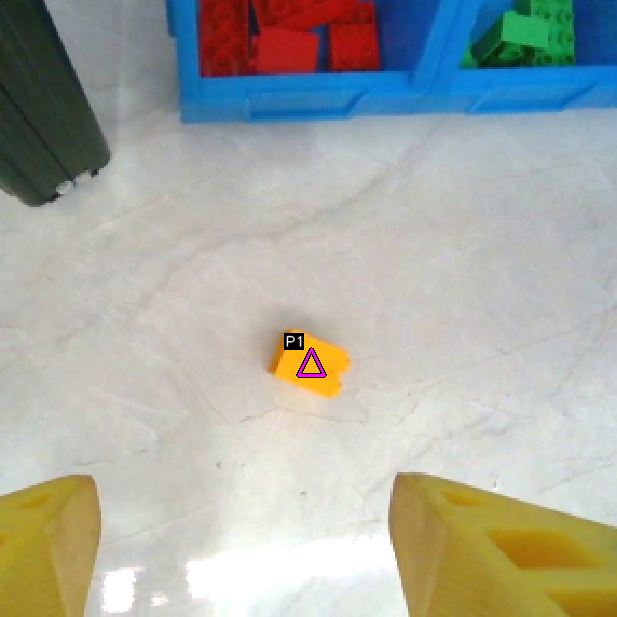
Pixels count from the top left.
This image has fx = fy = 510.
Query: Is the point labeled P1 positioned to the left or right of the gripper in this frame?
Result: right
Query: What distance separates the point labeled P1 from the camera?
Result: 31.4 centimetres
